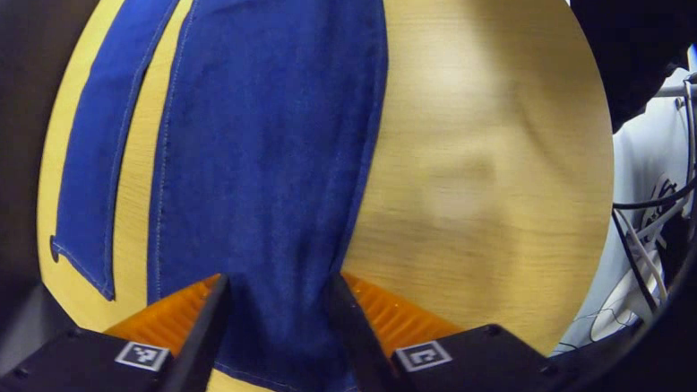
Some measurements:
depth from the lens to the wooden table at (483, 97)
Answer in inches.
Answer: 5.1 inches
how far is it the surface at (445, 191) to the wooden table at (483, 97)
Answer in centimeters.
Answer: 5.8 centimeters
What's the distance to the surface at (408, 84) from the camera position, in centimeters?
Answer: 14.0 centimeters
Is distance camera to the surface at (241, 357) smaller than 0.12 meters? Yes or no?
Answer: no
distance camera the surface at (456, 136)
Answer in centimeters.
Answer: 13.3 centimeters
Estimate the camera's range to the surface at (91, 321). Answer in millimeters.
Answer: 238 millimeters
